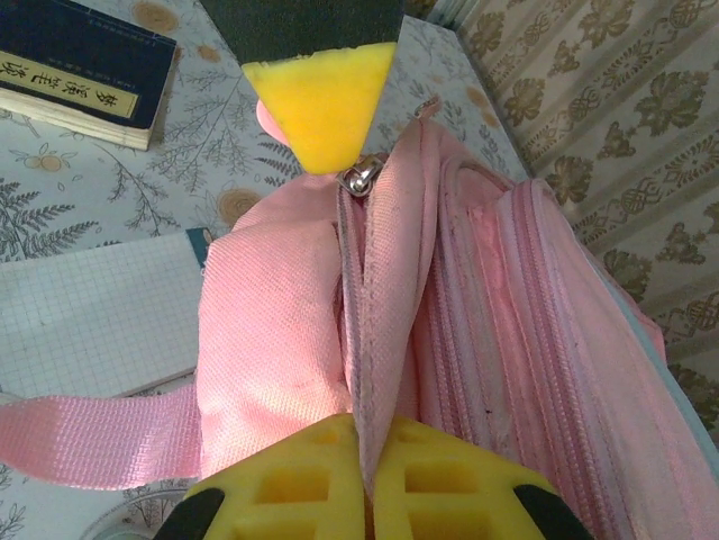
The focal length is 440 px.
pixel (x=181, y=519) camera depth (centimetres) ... 5.7
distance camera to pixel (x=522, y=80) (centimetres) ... 62.4
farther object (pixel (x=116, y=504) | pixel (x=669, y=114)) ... pixel (x=669, y=114)
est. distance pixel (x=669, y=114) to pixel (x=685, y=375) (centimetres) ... 27.8
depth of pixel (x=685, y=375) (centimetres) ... 45.6
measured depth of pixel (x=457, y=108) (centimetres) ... 56.8
